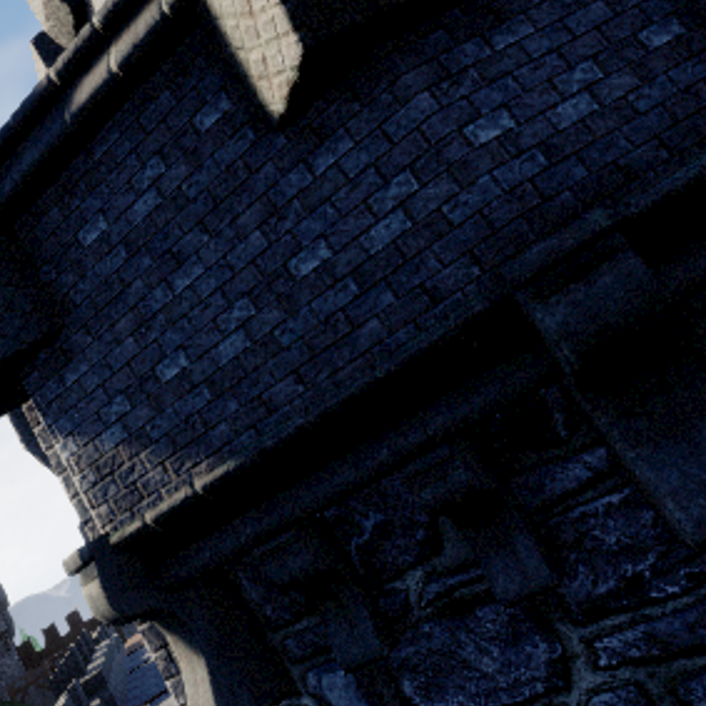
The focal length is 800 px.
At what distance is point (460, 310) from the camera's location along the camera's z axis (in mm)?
3813

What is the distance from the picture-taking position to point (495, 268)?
12.2 ft

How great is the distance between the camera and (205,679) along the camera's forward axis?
5.01 m

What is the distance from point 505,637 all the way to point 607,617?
54 cm

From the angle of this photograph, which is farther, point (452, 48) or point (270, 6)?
point (452, 48)

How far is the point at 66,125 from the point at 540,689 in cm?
395

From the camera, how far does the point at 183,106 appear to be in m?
4.18

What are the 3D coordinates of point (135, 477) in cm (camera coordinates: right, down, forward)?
(-134, 74, 480)

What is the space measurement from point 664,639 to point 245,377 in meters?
2.34

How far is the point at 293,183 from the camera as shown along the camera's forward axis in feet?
13.2

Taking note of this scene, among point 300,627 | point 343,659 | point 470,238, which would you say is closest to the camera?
point 470,238

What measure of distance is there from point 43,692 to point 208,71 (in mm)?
62483

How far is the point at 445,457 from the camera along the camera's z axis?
162 inches

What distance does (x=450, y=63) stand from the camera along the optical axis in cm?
379

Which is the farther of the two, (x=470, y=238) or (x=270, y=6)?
(x=470, y=238)

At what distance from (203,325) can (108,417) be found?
0.96 metres

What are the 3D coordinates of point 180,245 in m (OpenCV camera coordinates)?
(-0.99, -0.61, 4.36)

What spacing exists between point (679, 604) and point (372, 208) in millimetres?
2332

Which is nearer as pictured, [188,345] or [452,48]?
[452,48]

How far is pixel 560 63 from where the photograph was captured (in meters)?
3.93

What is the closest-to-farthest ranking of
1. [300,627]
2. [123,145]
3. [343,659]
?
1. [123,145]
2. [343,659]
3. [300,627]

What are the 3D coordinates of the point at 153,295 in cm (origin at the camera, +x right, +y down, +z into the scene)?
(-118, -34, 450)

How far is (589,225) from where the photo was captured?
11.6 feet
